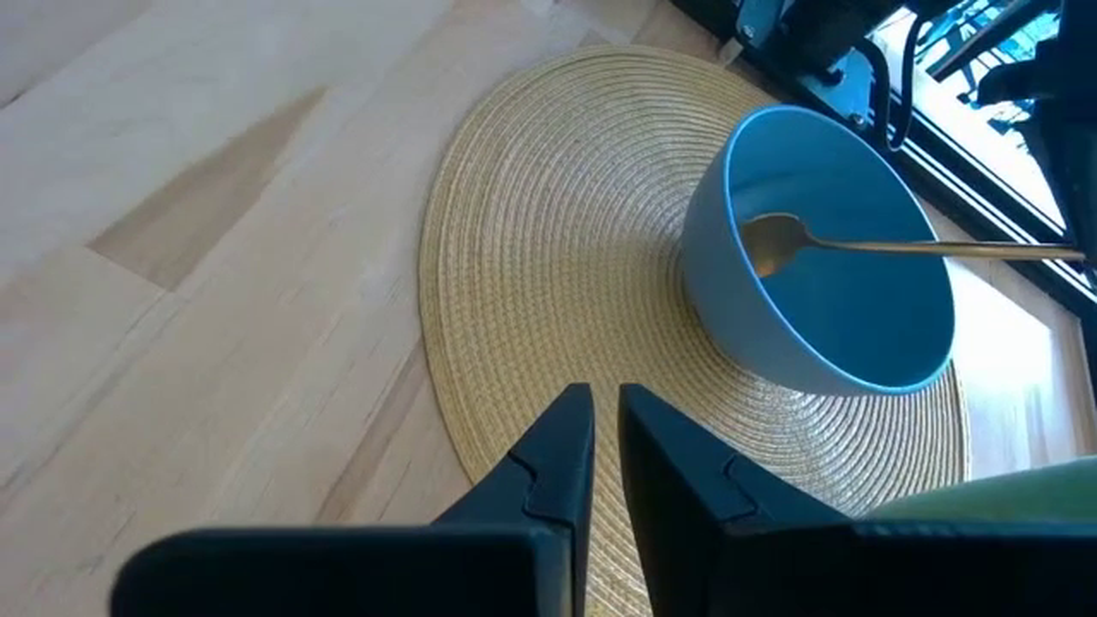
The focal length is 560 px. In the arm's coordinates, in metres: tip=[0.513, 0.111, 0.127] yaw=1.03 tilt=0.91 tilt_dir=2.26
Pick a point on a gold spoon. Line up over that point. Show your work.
Gold spoon: at (775, 233)
Spot straight below the gripper: (457, 497)
Error right in the picture ≈ 0.157 m
Error up in the picture ≈ 0.144 m
Picture right, in the arm's axes = (cos(yaw), sin(yaw)) = (cos(1.03), sin(1.03)) = (0.515, 0.857)
Picture up, in the arm's axes = (-sin(yaw), cos(yaw)) = (-0.857, 0.515)
Move = error right × picture right + error up × picture up = 0.157 × (0.515, 0.857) + 0.144 × (-0.857, 0.515) = (-0.043, 0.209) m
Target = tip + move = (0.513, 0.111) + (-0.043, 0.209) = (0.470, 0.320) m
Distance to move = √((-0.043)² + 0.209²) = 0.213 m
Lined up before the move (within 0.02 m)? 0.213 ≥ 0.02, so no
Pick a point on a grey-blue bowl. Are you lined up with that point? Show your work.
Grey-blue bowl: at (835, 326)
Spot straight below the gripper: (457, 497)
Error right in the picture ≈ 0.190 m
Error up in the picture ≈ 0.097 m
Picture right, in the arm's axes = (cos(yaw), sin(yaw)) = (cos(1.03), sin(1.03)) = (0.515, 0.857)
Picture up, in the arm's axes = (-sin(yaw), cos(yaw)) = (-0.857, 0.515)
Move = error right × picture right + error up × picture up = 0.190 × (0.515, 0.857) + 0.097 × (-0.857, 0.515) = (0.015, 0.213) m
Target = tip + move = (0.513, 0.111) + (0.015, 0.213) = (0.528, 0.324) m
Distance to move = √(0.015² + 0.213²) = 0.214 m
Lined up (within 0.02 m)? 0.214 ≥ 0.02, so no
